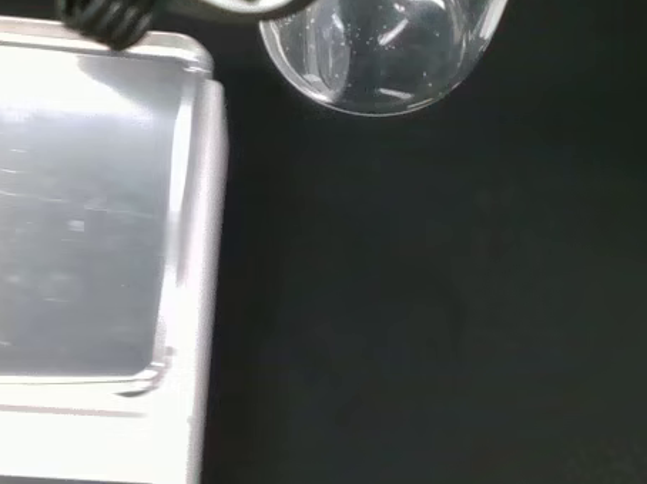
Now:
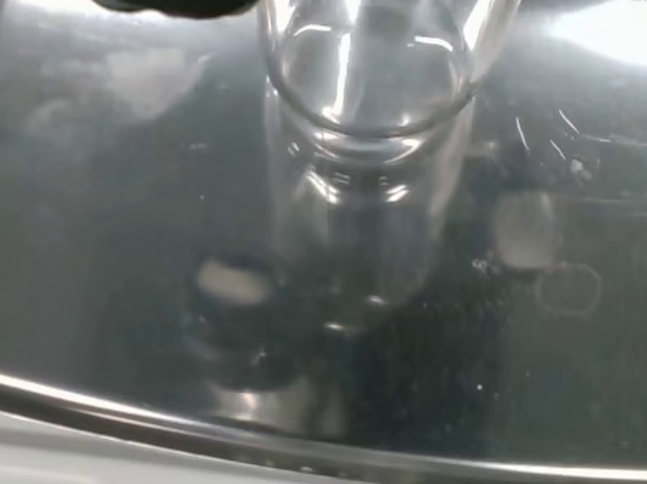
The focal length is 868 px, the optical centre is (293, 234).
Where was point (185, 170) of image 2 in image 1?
out of view
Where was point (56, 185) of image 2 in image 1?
out of view
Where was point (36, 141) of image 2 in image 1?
out of view
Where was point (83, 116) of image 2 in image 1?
out of view
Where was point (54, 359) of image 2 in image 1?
out of view
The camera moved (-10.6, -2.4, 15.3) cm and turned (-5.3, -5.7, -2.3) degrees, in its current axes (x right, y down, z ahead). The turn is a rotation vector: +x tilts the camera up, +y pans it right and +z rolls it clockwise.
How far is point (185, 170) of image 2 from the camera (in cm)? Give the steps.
In image 1: out of view, so can't triangulate
Estimated depth ≈ 18.4 cm
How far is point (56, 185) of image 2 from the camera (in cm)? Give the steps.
In image 1: out of view, so can't triangulate
Estimated depth ≈ 18.3 cm
